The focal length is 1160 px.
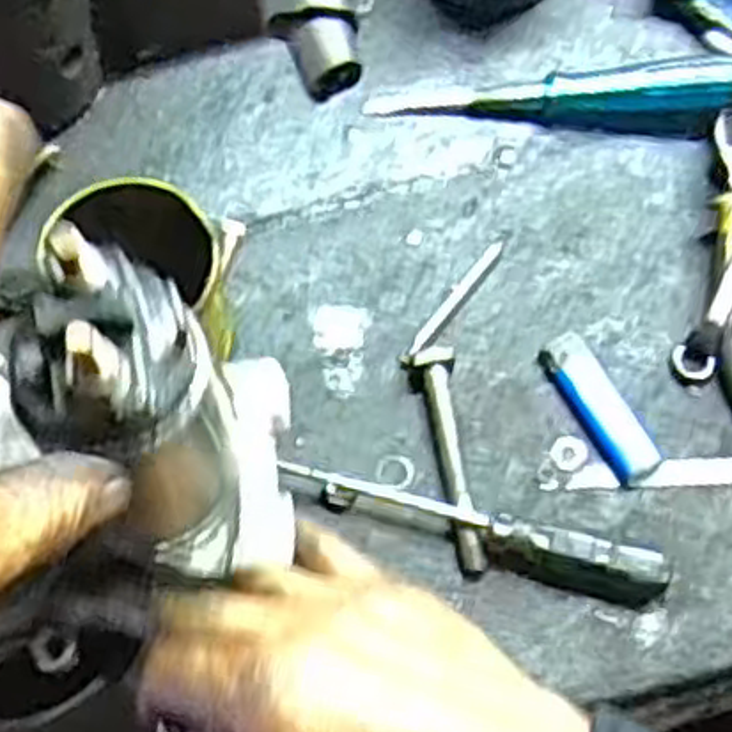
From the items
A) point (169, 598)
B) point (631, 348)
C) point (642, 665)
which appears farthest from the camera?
point (631, 348)

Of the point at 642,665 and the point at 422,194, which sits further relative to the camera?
the point at 422,194

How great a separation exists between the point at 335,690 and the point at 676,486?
273 millimetres

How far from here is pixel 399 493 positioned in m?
0.560

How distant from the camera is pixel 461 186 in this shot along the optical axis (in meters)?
0.616

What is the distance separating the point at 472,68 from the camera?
0.644 m

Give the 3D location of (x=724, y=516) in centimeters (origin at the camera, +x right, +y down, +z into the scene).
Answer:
(17.0, 7.2, 55.6)

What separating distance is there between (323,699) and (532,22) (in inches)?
17.28

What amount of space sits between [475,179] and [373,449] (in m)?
0.156

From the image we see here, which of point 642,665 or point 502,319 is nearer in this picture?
point 642,665

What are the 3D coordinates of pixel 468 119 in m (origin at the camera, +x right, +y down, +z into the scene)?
(0.054, -0.129, 0.627)

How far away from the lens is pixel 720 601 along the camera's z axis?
1.770 ft

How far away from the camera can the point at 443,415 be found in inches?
22.08

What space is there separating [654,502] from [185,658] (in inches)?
10.91

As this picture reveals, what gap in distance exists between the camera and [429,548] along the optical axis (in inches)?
21.65

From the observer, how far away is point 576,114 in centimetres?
61.9

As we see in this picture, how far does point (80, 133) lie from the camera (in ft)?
2.005

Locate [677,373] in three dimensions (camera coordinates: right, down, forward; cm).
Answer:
(15.3, 0.4, 57.9)

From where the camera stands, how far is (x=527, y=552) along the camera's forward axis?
0.531 m

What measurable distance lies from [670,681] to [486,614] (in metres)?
0.087

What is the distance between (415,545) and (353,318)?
12.0cm

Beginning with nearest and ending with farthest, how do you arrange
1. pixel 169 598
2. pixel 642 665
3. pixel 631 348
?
pixel 169 598
pixel 642 665
pixel 631 348

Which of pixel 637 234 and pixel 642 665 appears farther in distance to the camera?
pixel 637 234
